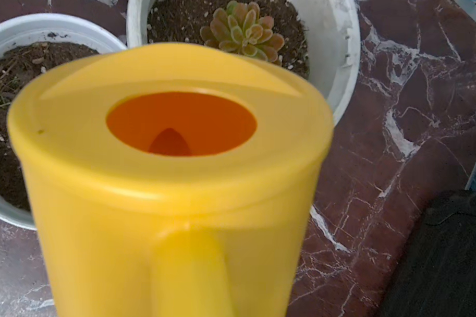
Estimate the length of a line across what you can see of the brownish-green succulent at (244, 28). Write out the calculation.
Real size ~ 5.7 cm
Opposite edges: (212, 20), (284, 38)
Apparent size = sqrt((284 - 212)**2 + (38 - 20)**2) = 74 px
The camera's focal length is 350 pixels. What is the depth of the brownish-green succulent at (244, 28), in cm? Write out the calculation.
Distance from the camera = focal length * real size / apparent size = 350 * 5.7 / 74 = 27.0 cm
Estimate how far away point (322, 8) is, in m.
0.27
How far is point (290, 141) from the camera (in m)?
0.09
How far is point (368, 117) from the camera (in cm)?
43.2
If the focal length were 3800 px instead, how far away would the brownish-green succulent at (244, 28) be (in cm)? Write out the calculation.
Distance from the camera = focal length * real size / apparent size = 3800 * 5.7 / 74 = 292.7 cm
